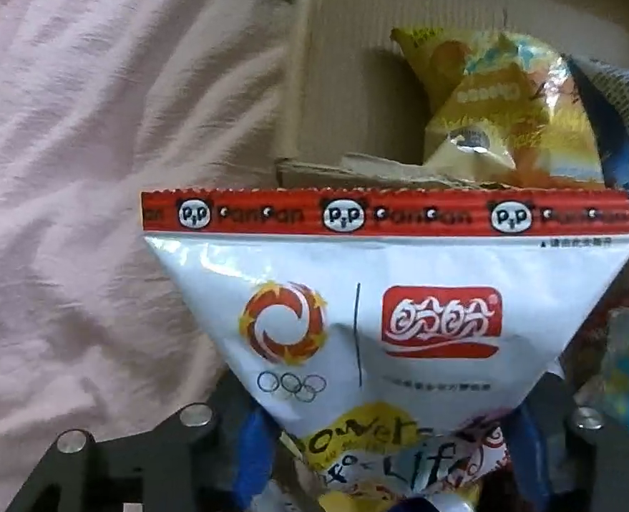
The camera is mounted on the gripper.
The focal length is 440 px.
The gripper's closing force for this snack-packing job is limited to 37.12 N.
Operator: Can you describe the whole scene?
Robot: A white snack bag with a red strip along its top is in front, between the dark jaws of a gripper. Behind it is a cardboard box with a shiny yellow packet and other packaging. A wrinkled pink cloth covers the left side.
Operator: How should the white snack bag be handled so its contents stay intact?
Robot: Grip it gently by its sides and avoid squeezing hard, so the bag doesn't burst or crush what's inside.
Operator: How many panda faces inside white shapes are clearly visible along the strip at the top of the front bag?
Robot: Three panda faces
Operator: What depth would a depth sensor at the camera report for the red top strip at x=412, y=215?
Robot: About 7.2 cm from the camera.
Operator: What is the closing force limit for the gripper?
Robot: The gripper's closing force is limited to 37.12 N.
